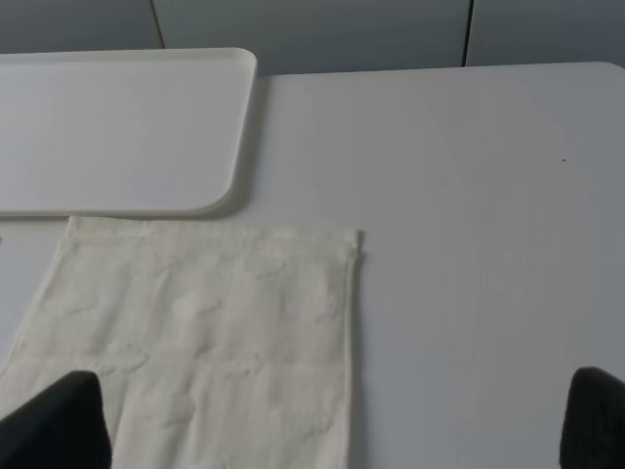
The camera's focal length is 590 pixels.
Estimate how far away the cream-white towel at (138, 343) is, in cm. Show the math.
Real size ≈ 24.2 cm
Edge pixels: (15, 338), (351, 353)
Apparent size = √((351 - 15)² + (353 - 338)²) = 336 px
Distance = focal length · real size / apparent size = 590 · 24.2 / 336 = 42.5 cm
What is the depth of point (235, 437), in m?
0.38
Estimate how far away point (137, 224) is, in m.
0.50
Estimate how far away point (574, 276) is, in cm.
45.1
